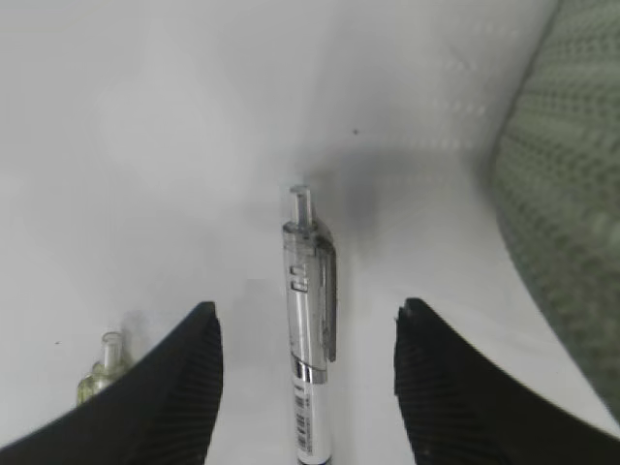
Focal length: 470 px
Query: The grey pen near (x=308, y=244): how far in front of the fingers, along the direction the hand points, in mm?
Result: 22 mm
